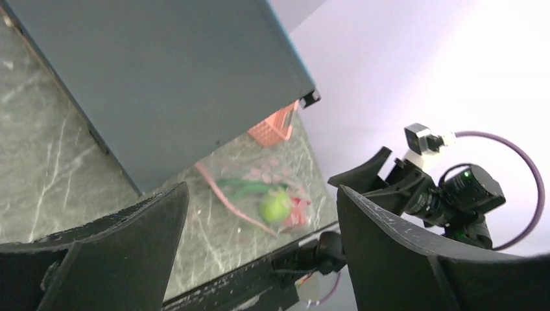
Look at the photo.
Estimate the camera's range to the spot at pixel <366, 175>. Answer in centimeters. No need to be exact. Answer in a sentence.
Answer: The z-distance from the camera to the spot at pixel <366, 175> is 47 cm.
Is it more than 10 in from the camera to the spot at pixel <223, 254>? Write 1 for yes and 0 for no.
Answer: 1
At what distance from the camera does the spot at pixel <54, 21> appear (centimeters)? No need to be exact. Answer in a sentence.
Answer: Seen from the camera, the spot at pixel <54, 21> lies at a depth of 26 cm.
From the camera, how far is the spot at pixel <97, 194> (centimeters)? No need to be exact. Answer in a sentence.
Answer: The camera is separated from the spot at pixel <97, 194> by 46 cm.
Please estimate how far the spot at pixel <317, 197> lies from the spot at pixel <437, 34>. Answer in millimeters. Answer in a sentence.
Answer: Taking depth into account, the spot at pixel <317, 197> and the spot at pixel <437, 34> are 573 mm apart.
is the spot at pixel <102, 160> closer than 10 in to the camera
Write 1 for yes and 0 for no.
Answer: 0
